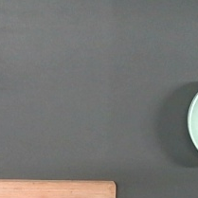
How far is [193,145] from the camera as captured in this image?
59.0 cm

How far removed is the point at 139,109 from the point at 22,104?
182mm

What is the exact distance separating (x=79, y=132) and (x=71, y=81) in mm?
79

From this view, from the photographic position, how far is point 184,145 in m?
0.589

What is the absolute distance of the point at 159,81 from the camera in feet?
1.902

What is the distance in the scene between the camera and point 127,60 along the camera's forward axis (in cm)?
57.4

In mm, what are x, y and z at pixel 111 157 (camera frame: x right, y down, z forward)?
(19, 94, 579)

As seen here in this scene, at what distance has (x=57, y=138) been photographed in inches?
22.46

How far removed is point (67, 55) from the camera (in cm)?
56.5

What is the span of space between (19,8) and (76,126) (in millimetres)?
197

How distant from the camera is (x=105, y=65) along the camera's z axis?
57.1cm

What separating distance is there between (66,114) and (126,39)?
0.476ft

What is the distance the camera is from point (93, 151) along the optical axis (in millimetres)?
576

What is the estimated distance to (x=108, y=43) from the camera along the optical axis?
570 mm

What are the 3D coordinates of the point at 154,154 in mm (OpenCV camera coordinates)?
(88, 88, 585)

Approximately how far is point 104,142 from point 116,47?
14.6 cm

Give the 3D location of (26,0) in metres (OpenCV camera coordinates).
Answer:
(-0.108, -0.145, 0.556)

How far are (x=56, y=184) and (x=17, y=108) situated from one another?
0.434 ft
